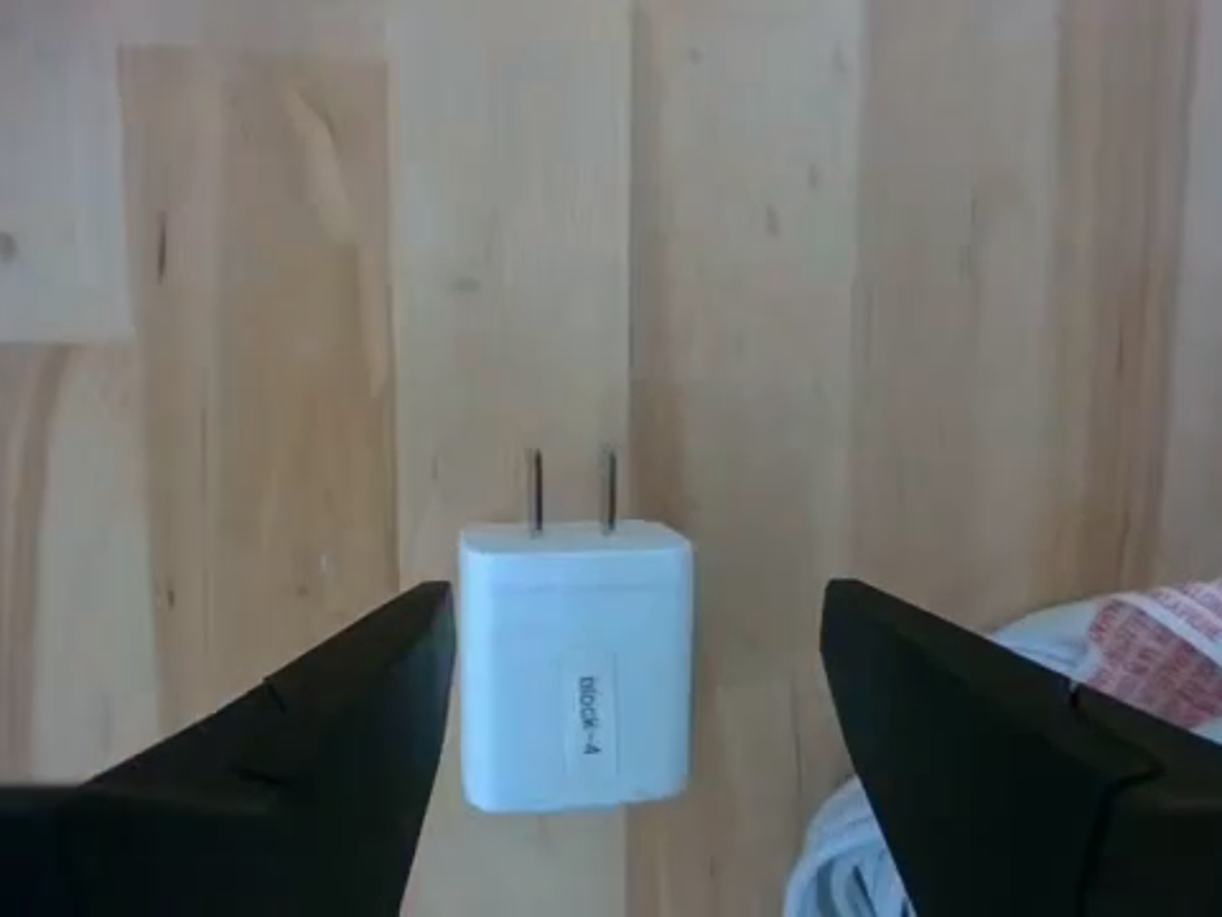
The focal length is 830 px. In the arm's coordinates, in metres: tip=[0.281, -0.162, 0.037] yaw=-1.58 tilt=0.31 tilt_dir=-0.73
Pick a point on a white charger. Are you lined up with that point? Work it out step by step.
White charger: at (576, 587)
Spot straight below the gripper: (605, 570)
Offset right in the picture ~ -0.004 m
Offset up in the picture ~ -0.002 m
Picture right, in the arm's axes = (cos(yaw), sin(yaw)) = (cos(-1.58), sin(-1.58)) = (-0.009, -1.000)
Picture up, in the arm's axes = (-sin(yaw), cos(yaw)) = (1.000, -0.009)
Move = offset right * picture right + offset up * picture up = -0.004 * (-0.009, -1.000) + (-0.002) * (1.000, -0.009) = (-0.002, 0.004) m
New position = tip + move = (0.281, -0.162) + (-0.002, 0.004) = (0.279, -0.158) m
Length of the move = sqrt((-0.002)**2 + 0.004**2) = 0.004 m
Lined up (within 0.02 m)? 0.004 < 0.02, so yes
